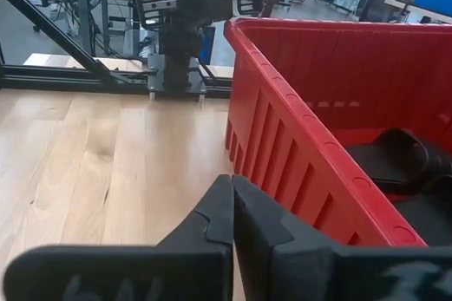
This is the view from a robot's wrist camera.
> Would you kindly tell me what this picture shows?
It shows a black gripper in front of a red plastic bin with dark items inside, beside a light wooden surface.
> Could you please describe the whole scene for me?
A black gripper reaches in from the bottom of the view, above a light wooden surface. On the right is a red plastic container with ribbed sides, holding some dark items. In the background there is a black metal frame, with more equipment behind it.
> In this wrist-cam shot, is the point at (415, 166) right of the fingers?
Yes.
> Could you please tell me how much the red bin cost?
Sorry, I can't tell from the photo.
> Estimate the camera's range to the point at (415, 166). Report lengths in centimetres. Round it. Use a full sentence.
The image puts the point at (415, 166) at a depth of 41 cm.
